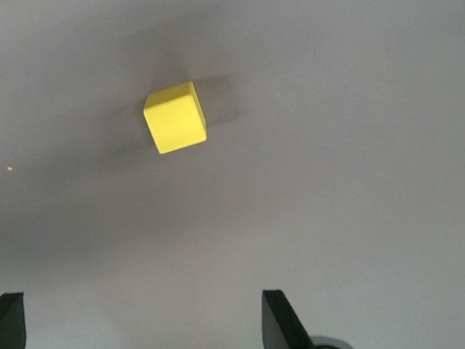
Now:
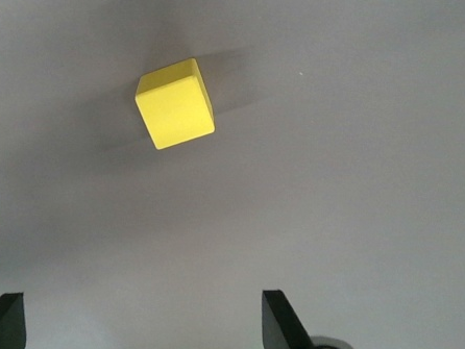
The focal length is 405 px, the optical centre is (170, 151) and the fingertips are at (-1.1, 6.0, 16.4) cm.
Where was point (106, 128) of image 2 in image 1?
[118, 137]
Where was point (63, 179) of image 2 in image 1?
[79, 180]
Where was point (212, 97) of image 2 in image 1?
[205, 112]
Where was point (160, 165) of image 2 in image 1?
[162, 168]
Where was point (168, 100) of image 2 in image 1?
[169, 113]
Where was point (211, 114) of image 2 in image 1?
[203, 125]
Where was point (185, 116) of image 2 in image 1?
[183, 127]
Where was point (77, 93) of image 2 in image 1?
[95, 107]
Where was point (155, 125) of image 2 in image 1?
[159, 134]
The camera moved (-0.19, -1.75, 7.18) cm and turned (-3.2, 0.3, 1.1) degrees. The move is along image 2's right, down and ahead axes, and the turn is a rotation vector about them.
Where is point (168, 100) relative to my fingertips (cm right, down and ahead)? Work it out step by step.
Match in image 1: (169, 113)
Lens distortion: small, but the point shifts too little to triangulate reliably
Depth ≈ 29.6 cm
Right of the camera = (x - centre x) · depth / focal length = (168 - 170) · 29.6 / 405 = -0.1 cm
Down from the camera = (y - centre y) · depth / focal length = (100 - 151) · 29.6 / 405 = -3.7 cm
From the fingertips = (right, down, depth) - fingertips = (-0.1, -3.7, 29.6) - (-1.1, 6.0, 16.4) = (1.0, -9.7, 13.2) cm
Would closing now pinch that exact spot? no
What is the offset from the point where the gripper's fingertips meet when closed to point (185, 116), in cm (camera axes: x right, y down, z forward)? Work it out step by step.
Match in image 1: (183, 127)
Lens distortion: small
Without the rotation = (183, 127) rotated by (3.2, -0.3, -1.1) degrees = (180, 104)
Disparity in y = 104 - 116 = -12 px
Pixels from centre = 104 - 151 = -47 px
Depth = (focal length · move down - pixels from centre · move ahead) / disparity = (405 · (-1.75) - (-47) · 7.18) / (-12) = (-708.75 - (-337.46)) / (-12) = -371.29 / (-12) = 30.9 cm
Right of the camera = (x - centre x) · depth / focal length = (185 - 170) · 30.9 / 405 = 1.1 cm
Down from the camera = (y - centre y) · depth / focal length = (116 - 151) · 30.9 / 405 = -2.7 cm
From the fingertips = (right, down, depth) - fingertips = (1.1, -2.7, 30.9) - (-1.1, 6.0, 16.4) = (2.2, -8.7, 14.5) cm
Would closing now pinch that exact spot? no
